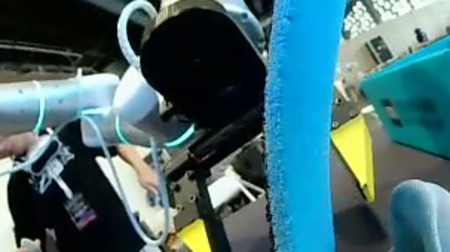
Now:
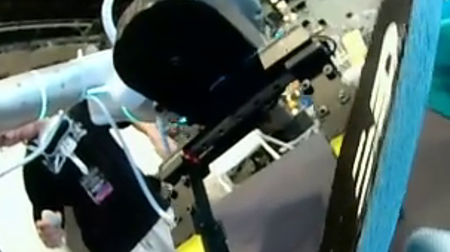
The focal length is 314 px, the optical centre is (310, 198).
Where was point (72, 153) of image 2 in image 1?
[57, 176]
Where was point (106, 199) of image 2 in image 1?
[88, 225]
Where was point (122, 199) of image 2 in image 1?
[105, 226]
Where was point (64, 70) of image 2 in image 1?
[63, 86]
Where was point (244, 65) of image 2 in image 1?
[251, 79]
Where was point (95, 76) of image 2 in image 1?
[92, 97]
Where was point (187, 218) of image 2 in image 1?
[191, 206]
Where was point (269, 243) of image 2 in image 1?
out of view
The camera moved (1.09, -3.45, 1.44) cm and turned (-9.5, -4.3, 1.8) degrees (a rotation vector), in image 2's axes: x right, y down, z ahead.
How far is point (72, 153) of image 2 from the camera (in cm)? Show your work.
Same point in image 1: (57, 176)
Lens distortion: too large to triangulate
Depth ≈ 90.6 cm
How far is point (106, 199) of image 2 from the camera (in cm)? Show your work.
Same point in image 1: (88, 225)
Lens distortion: too large to triangulate
Depth ≈ 102.6 cm
